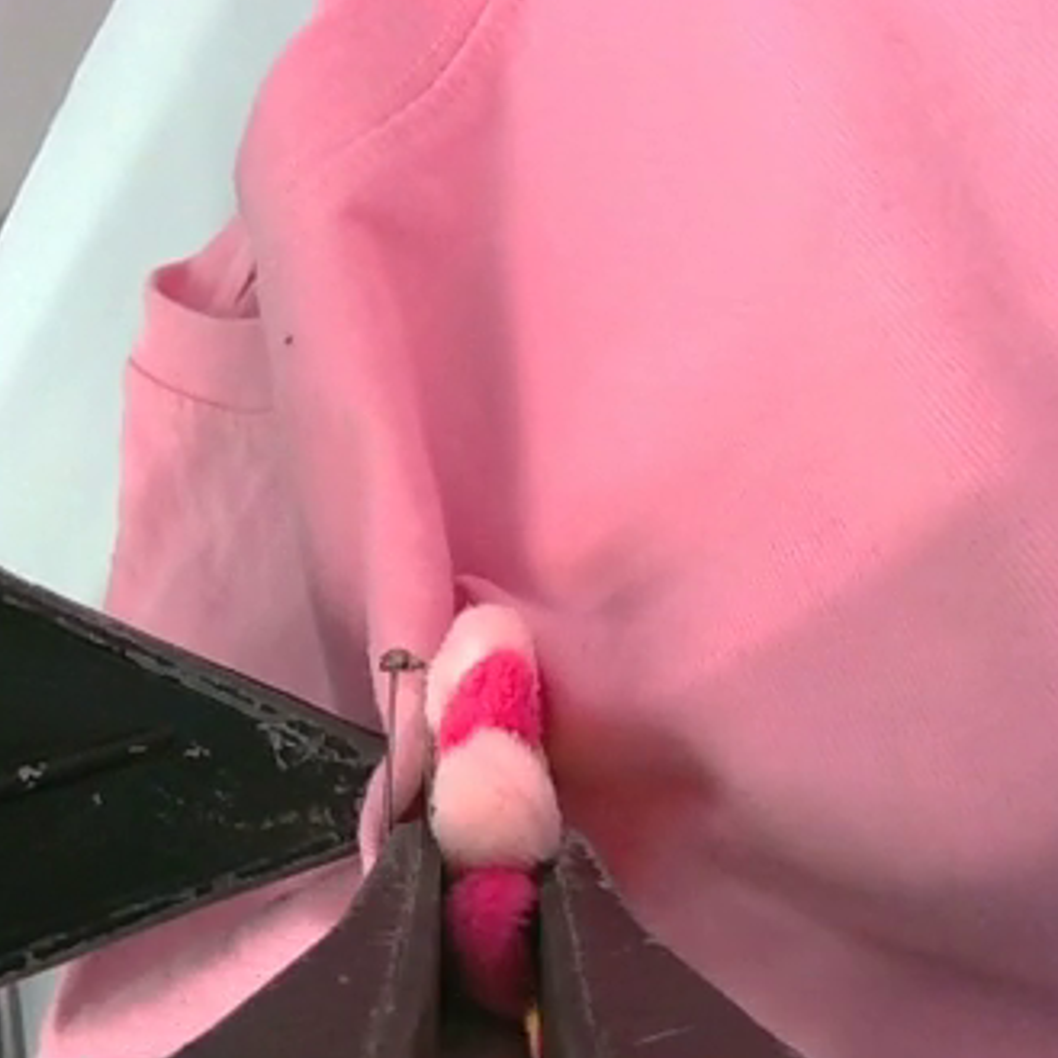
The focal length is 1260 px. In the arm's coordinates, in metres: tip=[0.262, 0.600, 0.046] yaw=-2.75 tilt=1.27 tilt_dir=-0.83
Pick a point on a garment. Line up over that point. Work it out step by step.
Garment: pixel (947, 355)
Spot straight below the gripper: (603, 854)
Gap right in the image ≈ 0.053 m
Gap up in the image ≈ 0.048 m
Image right, in the arm's axes = (cos(yaw), sin(yaw)) = (cos(-2.75), sin(-2.75)) = (-0.924, -0.382)
Image up, in the arm's axes = (-sin(yaw), cos(yaw)) = (0.382, -0.924)
Move = gap right × image right + gap up × image up = 0.053 × (-0.924, -0.382) + 0.048 × (0.382, -0.924) = (-0.031, -0.065) m
New position = tip + move = (0.262, 0.600) + (-0.031, -0.065) = (0.231, 0.535) m
Length of the move = √((-0.031)² + (-0.065)²) = 0.072 m
Lined up to begin with (within 0.02 m)? 0.072 ≥ 0.02, so no
